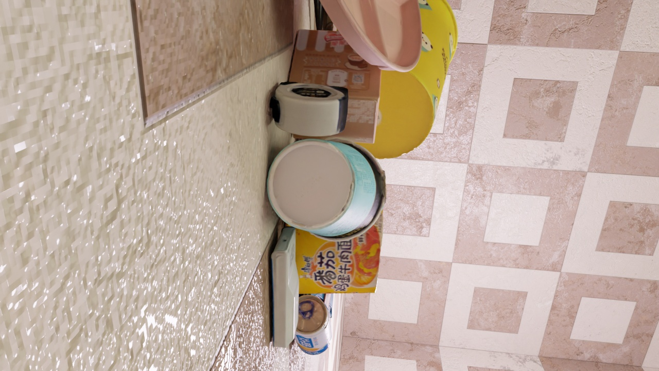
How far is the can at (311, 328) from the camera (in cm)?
63.7
